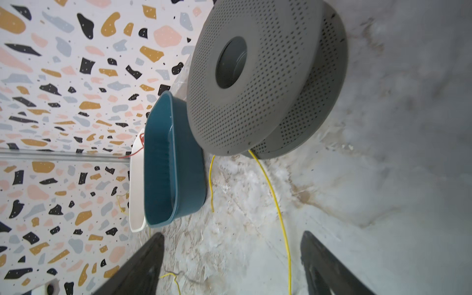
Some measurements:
Query: lateral delta fingertips to the spool at (266, 77)
A) left by 3 centimetres
B) right by 3 centimetres
Result: B
Query: What advance is still needed to bring the fingertips level with the blue bin at (177, 204)?
A) 36 centimetres
B) 13 centimetres
C) 22 centimetres
D) 62 centimetres
Result: B
Query: What lateral offset separates the blue bin at (177, 204) from the gripper's fingertips?
A) right by 8 centimetres
B) left by 8 centimetres
Result: B
Query: In this wrist-cam shot, should you move up or down to point straight at the spool at (266, 77)?
A) up
B) down
Result: A
Query: i need the depth for the spool at (266, 77)
A) 14 centimetres
B) 5 centimetres
C) 24 centimetres
D) 9 centimetres
Result: A
